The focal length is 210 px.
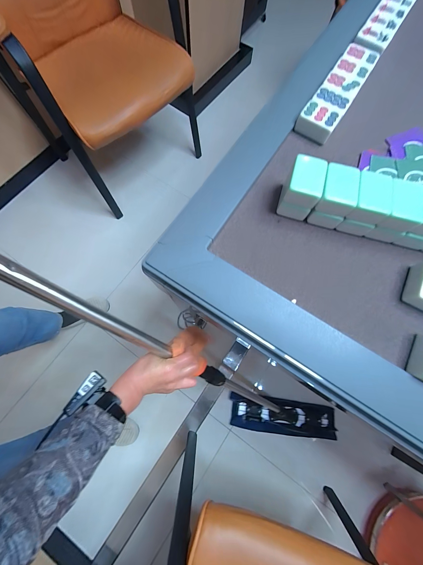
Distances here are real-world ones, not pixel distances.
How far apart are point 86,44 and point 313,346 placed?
1.354 metres

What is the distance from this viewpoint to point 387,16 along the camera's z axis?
1.230 ft

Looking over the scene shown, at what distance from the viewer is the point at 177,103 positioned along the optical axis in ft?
4.463

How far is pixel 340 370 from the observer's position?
23.9 cm

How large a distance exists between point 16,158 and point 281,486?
77.42 inches

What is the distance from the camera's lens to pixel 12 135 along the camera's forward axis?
1.028 m

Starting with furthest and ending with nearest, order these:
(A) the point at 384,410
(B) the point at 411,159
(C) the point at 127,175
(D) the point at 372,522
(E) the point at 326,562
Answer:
1. (C) the point at 127,175
2. (D) the point at 372,522
3. (E) the point at 326,562
4. (B) the point at 411,159
5. (A) the point at 384,410

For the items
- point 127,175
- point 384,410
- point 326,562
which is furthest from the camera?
point 127,175

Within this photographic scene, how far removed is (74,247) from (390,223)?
1.399 metres

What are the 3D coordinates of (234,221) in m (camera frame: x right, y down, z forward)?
(0.033, -0.085, 0.296)

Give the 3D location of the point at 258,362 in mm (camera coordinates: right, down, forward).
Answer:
(222, 376, 996)

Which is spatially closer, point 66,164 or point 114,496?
point 114,496

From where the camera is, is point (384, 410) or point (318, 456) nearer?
point (384, 410)

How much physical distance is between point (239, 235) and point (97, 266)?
122.0 cm

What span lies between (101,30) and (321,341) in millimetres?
1331

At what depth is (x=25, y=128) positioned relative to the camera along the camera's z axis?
1052mm

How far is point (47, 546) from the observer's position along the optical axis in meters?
0.792

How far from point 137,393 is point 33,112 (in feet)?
4.680

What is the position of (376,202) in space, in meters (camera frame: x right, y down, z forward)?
(0.189, -0.091, 0.243)

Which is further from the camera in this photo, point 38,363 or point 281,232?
point 38,363

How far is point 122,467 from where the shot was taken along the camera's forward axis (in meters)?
0.908

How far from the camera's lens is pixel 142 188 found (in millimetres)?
1279

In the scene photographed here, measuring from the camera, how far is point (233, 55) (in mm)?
1412
